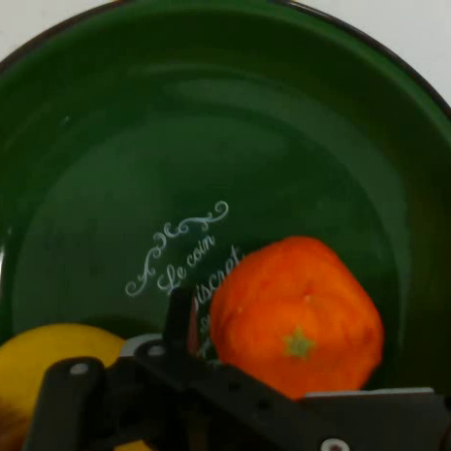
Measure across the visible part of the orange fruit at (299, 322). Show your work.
True size ≈ 5.5 cm
Endpoints: (230, 271), (370, 374)
Size in the image = √((370 − 230)² + (374 − 271)²) = 174 px
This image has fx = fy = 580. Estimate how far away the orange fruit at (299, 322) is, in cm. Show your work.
Distance from the camera = focal length × true size ÷ size in the image = 580 × 5.5 ÷ 174 = 18.3 cm
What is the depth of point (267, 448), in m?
0.099
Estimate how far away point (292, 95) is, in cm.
23.1
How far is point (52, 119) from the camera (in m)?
0.237
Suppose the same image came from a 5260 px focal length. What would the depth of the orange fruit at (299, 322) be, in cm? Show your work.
Distance from the camera = focal length × true size ÷ size in the image = 5260 × 5.5 ÷ 174 = 166.3 cm
